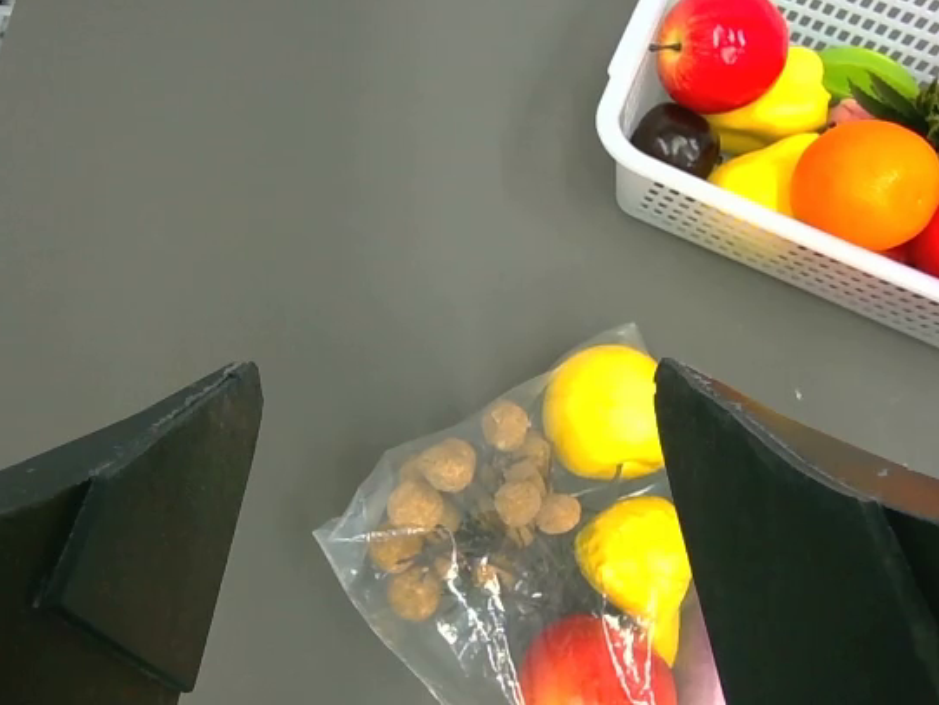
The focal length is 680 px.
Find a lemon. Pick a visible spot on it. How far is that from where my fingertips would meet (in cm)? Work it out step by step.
Where the fingertips would meet: pixel (455, 376), depth ≈ 14.9 cm
Lemon: pixel (599, 405), depth ≈ 36.7 cm
Forward = object depth - fingertip depth = 36.7 - 14.9 = 21.8 cm
Right of the fingertips ≈ 7.9 cm
Down from the fingertips ≈ 4.4 cm
Total distance = √(forward² + right² + down²) = √(21.8² + 7.9² + 4.4²) = 23.6 cm
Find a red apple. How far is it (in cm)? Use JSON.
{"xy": [722, 46], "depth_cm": 41.4}
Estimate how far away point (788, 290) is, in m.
0.484
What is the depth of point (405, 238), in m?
0.482
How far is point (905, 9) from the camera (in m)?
0.497
